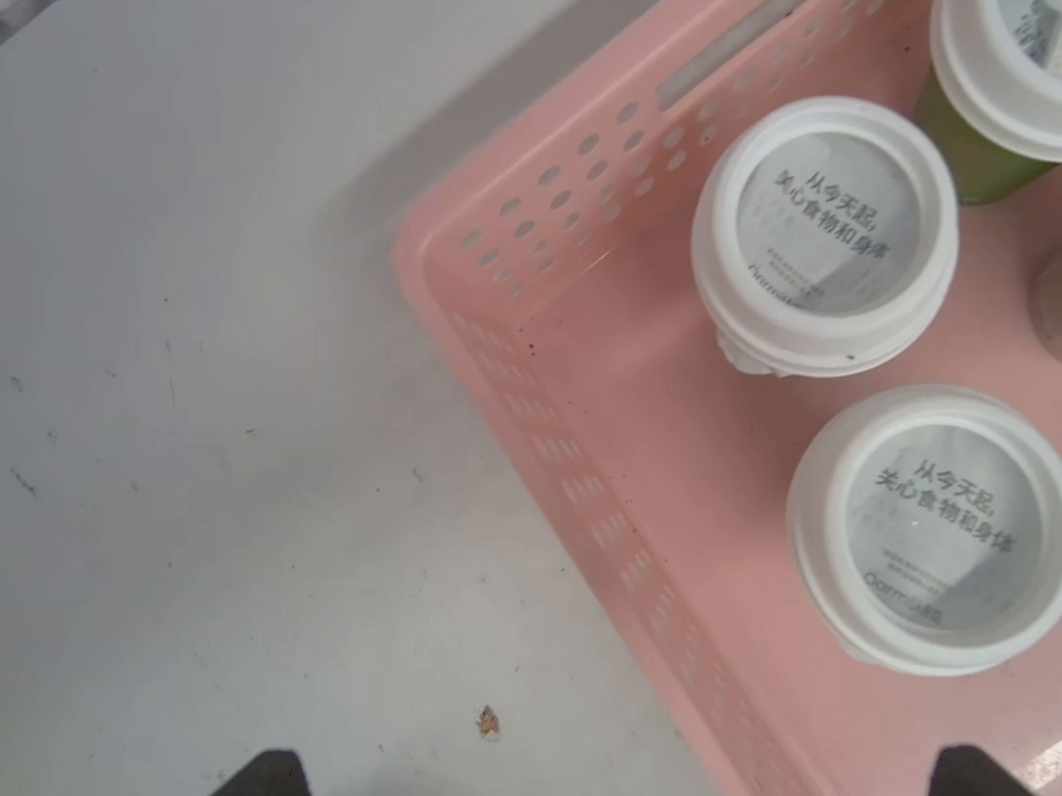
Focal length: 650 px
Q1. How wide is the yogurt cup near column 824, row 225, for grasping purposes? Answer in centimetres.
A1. 6.7 centimetres

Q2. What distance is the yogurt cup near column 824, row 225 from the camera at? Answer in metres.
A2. 0.182 metres

